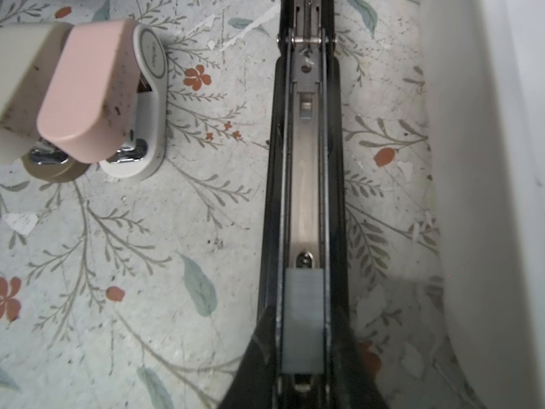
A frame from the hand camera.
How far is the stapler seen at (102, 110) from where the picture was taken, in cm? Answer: Roughly 9.5 centimeters
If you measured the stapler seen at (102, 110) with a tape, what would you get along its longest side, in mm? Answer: Roughly 62 millimeters
